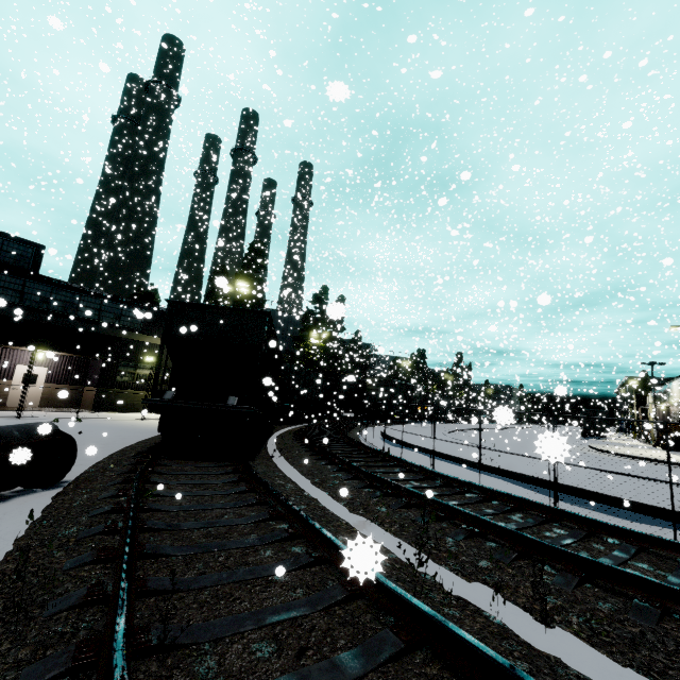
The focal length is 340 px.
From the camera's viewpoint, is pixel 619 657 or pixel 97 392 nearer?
pixel 619 657

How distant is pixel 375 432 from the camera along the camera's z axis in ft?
93.2

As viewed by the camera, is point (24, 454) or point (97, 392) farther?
point (97, 392)

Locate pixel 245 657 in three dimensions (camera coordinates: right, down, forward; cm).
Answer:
(-67, 225, 241)

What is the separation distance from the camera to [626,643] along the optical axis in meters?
3.03

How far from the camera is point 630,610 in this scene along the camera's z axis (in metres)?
3.40

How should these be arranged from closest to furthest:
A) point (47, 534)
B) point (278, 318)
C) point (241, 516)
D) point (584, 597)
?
point (584, 597) < point (47, 534) < point (241, 516) < point (278, 318)

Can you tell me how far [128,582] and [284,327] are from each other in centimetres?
4390

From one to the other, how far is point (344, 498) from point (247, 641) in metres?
4.52

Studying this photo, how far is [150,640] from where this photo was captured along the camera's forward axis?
2.37 m

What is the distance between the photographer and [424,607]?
276 centimetres

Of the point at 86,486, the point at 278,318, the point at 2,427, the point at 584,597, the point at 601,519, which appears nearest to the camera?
the point at 584,597

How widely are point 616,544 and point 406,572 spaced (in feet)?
12.7

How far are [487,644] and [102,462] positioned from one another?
8.86 metres

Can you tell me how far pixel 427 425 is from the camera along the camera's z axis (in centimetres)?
3938

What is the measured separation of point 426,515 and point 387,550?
1.42 metres

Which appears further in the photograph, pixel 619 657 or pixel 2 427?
pixel 2 427

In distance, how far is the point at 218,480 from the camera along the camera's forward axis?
7.09 metres

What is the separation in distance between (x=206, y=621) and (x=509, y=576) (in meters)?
3.41

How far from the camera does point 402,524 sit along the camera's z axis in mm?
5590

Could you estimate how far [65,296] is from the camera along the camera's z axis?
2092 cm

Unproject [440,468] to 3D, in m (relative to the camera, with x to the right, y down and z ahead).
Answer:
(3.54, 4.51, 11.98)

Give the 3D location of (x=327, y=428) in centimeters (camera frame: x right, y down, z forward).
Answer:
(-83, 600, 2300)
